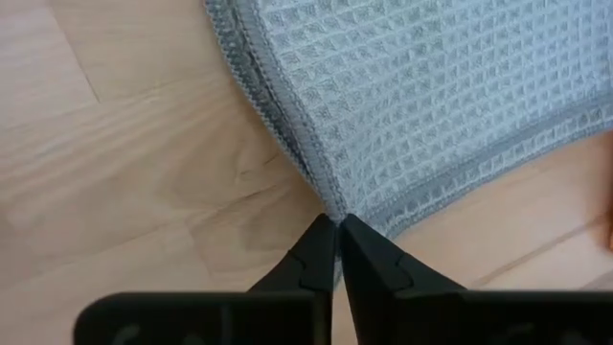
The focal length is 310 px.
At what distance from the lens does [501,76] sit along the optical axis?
0.141 m

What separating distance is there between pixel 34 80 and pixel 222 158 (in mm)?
58

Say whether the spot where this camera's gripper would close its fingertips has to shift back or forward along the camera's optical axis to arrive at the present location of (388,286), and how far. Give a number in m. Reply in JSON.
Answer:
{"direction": "back", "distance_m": 0.049}

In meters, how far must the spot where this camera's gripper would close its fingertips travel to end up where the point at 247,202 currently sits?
0.035

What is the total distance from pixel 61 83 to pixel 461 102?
5.82 inches

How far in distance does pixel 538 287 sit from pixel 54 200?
24.2 centimetres

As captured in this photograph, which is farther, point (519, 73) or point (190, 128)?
point (519, 73)

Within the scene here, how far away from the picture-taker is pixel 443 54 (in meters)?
0.128

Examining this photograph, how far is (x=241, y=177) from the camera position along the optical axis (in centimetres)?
11.4

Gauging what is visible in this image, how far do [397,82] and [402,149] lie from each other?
0.027 metres

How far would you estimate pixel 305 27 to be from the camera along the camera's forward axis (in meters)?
0.107

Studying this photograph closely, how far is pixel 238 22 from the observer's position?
99mm

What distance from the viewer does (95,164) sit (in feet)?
0.323

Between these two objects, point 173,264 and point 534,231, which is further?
point 534,231

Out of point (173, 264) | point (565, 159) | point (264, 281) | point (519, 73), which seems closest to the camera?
point (264, 281)

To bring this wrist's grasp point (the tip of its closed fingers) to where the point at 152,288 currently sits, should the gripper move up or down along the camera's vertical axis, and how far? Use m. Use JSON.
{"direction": "down", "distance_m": 0.022}

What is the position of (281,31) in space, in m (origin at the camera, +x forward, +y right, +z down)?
(0.103, -0.009, -0.048)

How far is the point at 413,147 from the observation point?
0.132 m

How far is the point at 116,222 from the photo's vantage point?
0.104 meters

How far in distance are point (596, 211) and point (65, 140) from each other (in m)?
0.266

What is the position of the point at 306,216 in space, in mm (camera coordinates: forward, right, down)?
(125, -1, 16)

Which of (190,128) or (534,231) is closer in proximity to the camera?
(190,128)

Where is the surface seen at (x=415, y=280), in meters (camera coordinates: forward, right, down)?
(0.061, 0.021, 0.021)

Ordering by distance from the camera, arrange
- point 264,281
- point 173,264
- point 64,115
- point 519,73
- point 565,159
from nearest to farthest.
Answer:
point 264,281 < point 64,115 < point 173,264 < point 519,73 < point 565,159

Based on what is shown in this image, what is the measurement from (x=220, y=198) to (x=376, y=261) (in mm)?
65

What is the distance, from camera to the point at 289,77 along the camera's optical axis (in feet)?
0.346

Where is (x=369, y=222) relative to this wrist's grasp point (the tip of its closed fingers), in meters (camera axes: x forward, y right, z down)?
(0.017, 0.014, 0.000)
